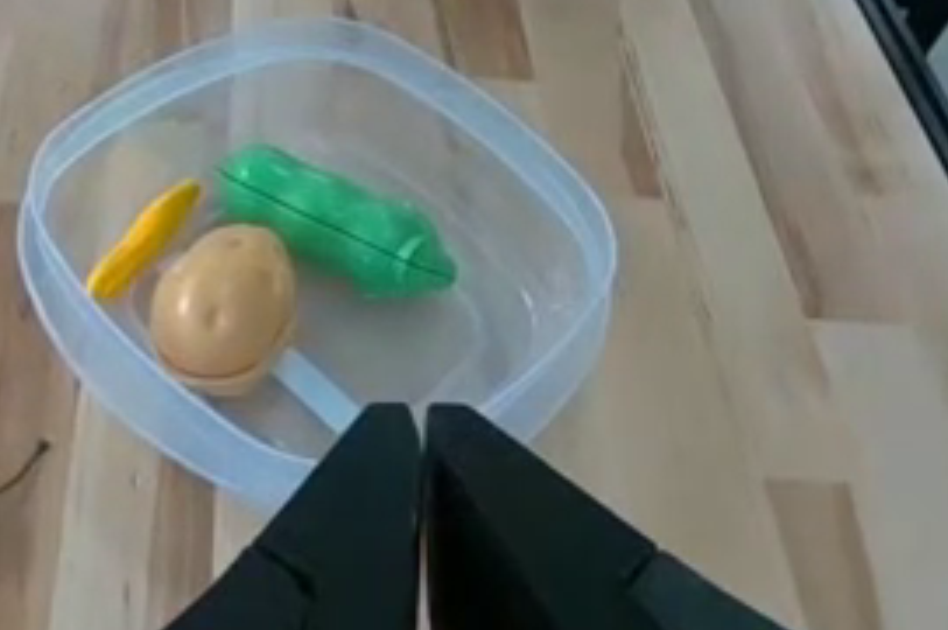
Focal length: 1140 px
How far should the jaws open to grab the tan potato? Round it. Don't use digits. Five centimetres.
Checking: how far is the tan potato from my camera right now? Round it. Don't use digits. Thirty-five centimetres.
